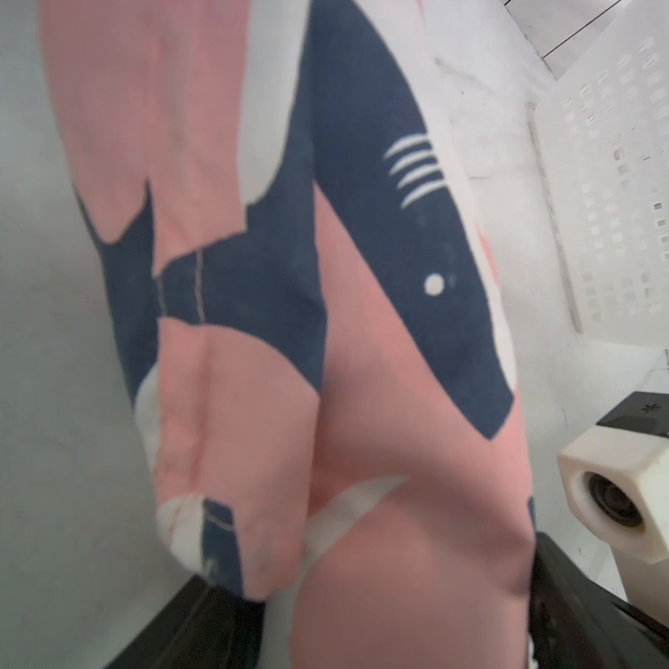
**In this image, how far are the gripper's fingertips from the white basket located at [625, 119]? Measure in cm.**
42.6 cm

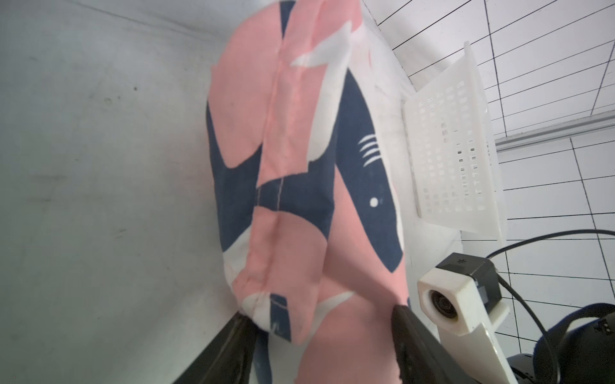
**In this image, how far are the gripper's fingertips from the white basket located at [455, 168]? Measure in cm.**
38.4 cm

